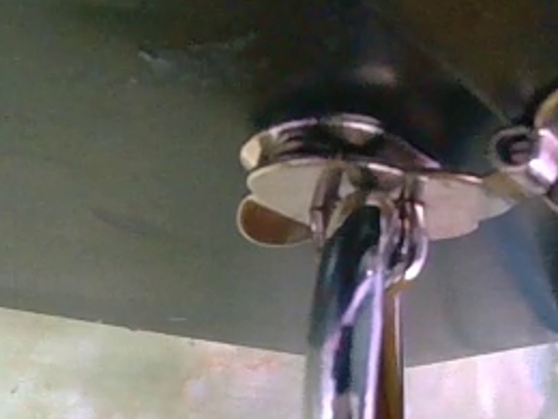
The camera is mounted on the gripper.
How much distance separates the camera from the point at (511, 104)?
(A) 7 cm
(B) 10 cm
A
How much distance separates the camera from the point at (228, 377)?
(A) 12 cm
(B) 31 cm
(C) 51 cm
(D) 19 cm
D
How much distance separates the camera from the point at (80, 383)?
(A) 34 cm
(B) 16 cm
B
